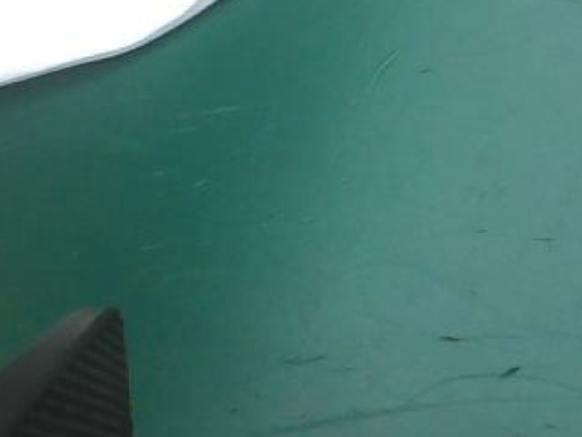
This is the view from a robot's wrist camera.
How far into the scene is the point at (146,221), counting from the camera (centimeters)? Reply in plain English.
Measured from the camera, the point at (146,221) is 29.4 cm away.
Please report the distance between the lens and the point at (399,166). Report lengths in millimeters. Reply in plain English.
Relative to the camera, the point at (399,166) sits at a depth of 289 mm.
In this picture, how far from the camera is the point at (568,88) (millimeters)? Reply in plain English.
The point at (568,88) has a depth from the camera of 291 mm.
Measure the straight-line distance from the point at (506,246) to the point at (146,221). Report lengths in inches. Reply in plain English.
distance from the point at (506,246) to the point at (146,221) is roughly 4.5 in
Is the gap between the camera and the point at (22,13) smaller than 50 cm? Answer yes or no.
Yes.
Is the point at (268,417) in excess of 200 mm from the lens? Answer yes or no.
Yes.
